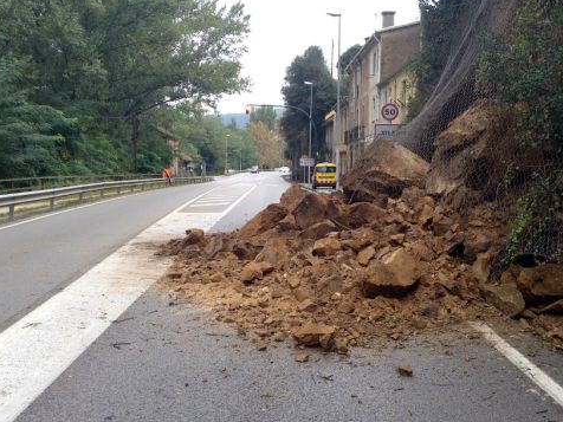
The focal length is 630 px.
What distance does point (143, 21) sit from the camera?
39581 millimetres

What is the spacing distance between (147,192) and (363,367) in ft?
105

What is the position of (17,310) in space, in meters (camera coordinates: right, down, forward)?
(-2.74, 1.03, 6.61)

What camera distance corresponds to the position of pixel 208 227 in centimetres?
1468

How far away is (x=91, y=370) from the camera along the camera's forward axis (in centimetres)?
475

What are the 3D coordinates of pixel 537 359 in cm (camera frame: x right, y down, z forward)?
(203, 118, 486)

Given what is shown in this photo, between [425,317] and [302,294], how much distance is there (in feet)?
4.22

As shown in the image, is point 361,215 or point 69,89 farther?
point 69,89

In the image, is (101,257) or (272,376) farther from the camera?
(101,257)

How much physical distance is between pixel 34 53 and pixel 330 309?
3530cm

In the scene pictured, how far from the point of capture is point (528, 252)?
640cm

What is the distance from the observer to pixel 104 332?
577 cm

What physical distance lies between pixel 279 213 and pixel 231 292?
12.8ft

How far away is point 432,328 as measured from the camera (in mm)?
5735

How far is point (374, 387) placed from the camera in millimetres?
4368

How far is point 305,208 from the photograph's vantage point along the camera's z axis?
393 inches

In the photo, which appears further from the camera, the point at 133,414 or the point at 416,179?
the point at 416,179

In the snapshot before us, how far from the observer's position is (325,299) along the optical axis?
249 inches

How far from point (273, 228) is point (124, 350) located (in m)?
5.18

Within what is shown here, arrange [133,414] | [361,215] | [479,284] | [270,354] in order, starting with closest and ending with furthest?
[133,414] → [270,354] → [479,284] → [361,215]

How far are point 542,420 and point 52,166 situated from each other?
30.9 meters

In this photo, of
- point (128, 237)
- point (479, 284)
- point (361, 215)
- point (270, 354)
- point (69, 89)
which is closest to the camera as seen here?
point (270, 354)

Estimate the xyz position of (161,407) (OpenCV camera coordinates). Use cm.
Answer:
(-77, 127, 406)
